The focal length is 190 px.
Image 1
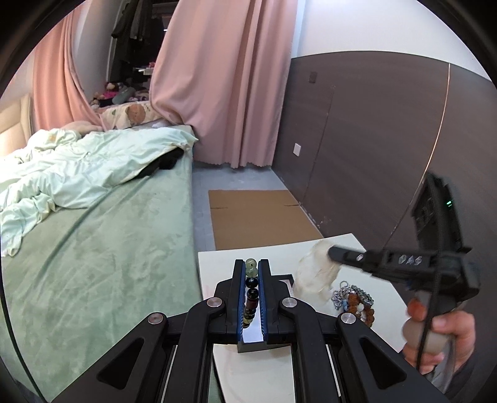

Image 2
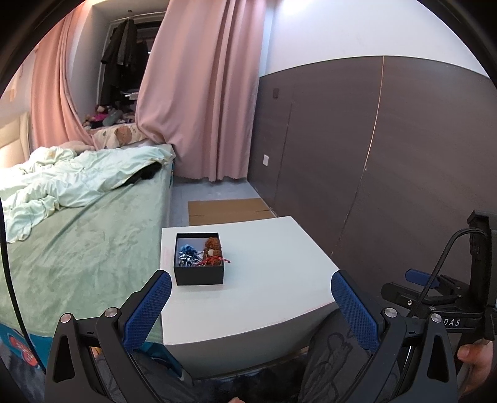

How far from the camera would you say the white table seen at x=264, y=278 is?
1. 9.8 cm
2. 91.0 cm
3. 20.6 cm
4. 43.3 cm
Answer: 4. 43.3 cm
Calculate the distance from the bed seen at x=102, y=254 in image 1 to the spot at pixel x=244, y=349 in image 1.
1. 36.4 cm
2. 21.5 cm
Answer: 1. 36.4 cm
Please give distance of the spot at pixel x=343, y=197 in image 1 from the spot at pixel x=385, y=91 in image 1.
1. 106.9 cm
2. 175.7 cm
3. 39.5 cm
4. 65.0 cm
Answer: 4. 65.0 cm
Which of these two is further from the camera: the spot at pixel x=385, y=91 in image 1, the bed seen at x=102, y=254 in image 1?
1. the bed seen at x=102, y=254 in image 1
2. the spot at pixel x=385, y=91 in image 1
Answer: 2. the spot at pixel x=385, y=91 in image 1
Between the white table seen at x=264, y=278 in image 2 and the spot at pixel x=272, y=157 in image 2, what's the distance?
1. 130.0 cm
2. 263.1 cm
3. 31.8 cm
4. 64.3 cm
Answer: 1. 130.0 cm
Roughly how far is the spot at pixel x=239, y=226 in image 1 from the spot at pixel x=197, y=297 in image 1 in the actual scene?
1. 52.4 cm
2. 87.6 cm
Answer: 2. 87.6 cm
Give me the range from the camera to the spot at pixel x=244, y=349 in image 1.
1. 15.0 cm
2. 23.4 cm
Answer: 2. 23.4 cm
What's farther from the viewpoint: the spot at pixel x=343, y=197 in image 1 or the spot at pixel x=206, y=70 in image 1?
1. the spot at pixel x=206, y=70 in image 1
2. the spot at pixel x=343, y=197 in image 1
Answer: 1. the spot at pixel x=206, y=70 in image 1
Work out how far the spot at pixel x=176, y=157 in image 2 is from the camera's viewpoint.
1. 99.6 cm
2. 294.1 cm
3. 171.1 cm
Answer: 3. 171.1 cm
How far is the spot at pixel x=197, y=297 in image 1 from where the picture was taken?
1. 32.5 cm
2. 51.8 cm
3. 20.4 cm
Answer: 1. 32.5 cm
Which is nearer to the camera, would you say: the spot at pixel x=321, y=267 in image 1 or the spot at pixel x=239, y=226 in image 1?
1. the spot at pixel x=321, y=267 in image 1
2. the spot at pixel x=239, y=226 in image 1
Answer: 1. the spot at pixel x=321, y=267 in image 1
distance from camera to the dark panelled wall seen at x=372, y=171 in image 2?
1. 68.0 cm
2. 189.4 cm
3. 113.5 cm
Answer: 1. 68.0 cm
